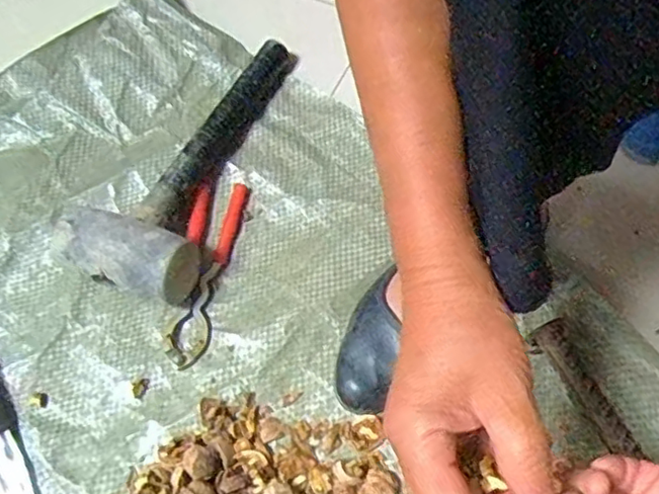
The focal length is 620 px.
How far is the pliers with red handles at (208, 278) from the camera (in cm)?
54.5
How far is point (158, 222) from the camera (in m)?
0.537
